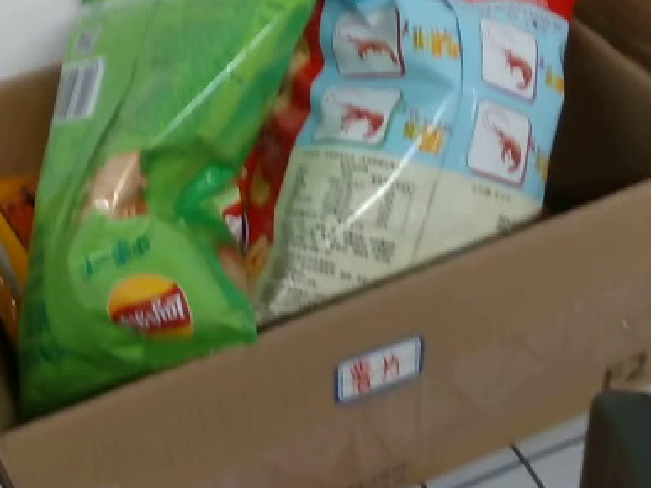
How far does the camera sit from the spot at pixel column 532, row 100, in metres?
Approx. 0.439m.
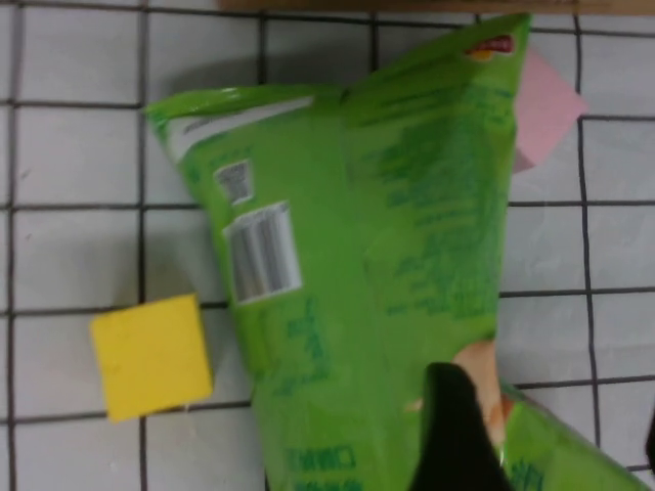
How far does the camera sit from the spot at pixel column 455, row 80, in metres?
Approx. 0.193m.
